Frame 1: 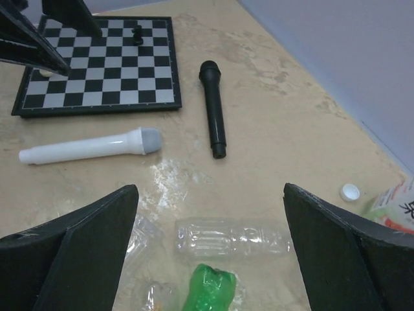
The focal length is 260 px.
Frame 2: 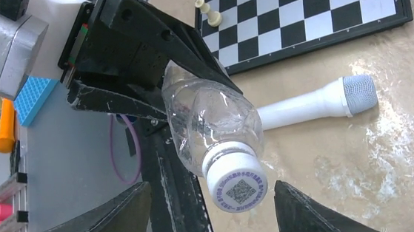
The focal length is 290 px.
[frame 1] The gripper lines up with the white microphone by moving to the left.
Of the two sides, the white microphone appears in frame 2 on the right.
